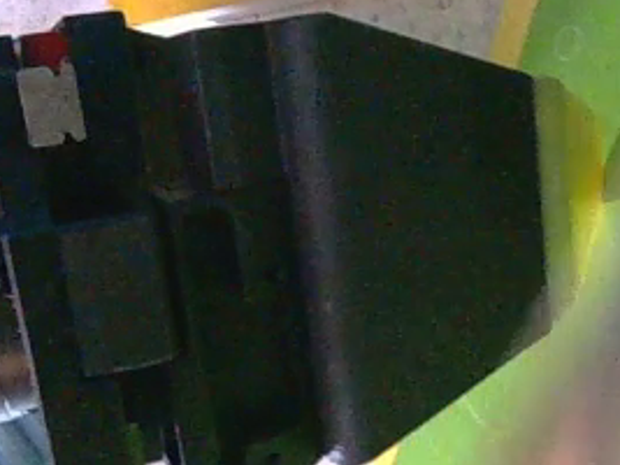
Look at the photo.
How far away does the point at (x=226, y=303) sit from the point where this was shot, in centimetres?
11.6 cm

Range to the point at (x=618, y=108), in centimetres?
17.2 cm

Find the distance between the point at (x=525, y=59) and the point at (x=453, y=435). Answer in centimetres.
8.6 cm

